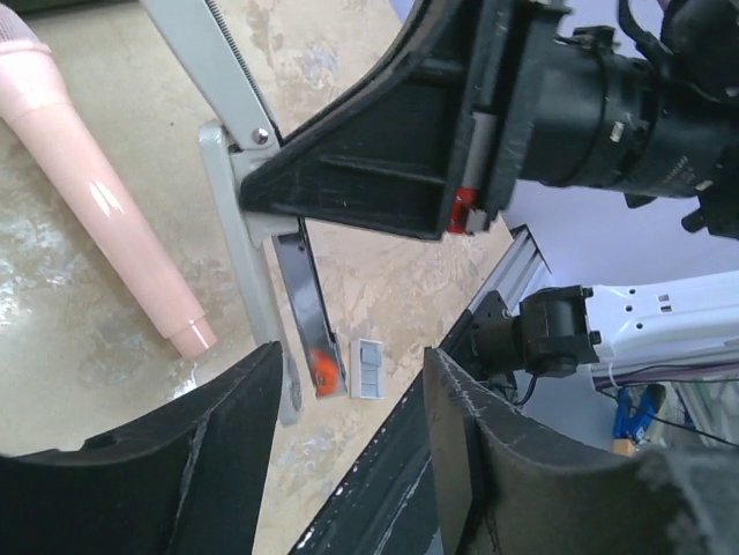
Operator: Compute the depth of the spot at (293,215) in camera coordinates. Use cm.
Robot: Its depth is about 17.8 centimetres.
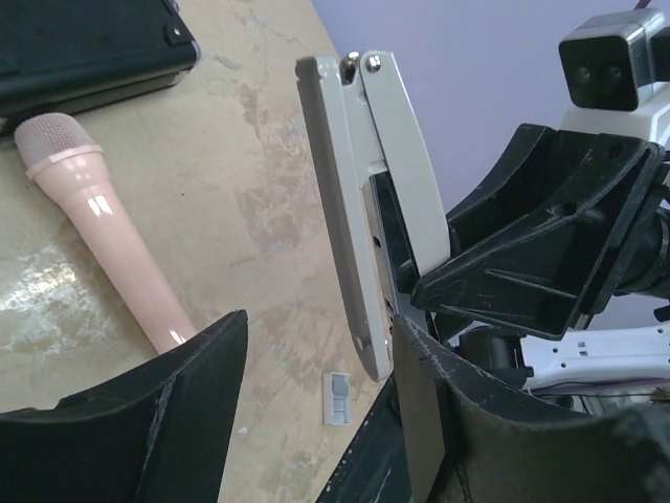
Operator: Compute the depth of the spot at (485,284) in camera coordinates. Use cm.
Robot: Its depth is about 19.3 centimetres.
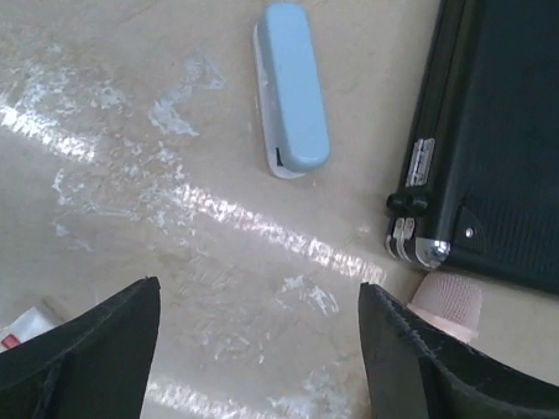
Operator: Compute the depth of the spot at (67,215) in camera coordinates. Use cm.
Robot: Its depth is about 29.1 centimetres.
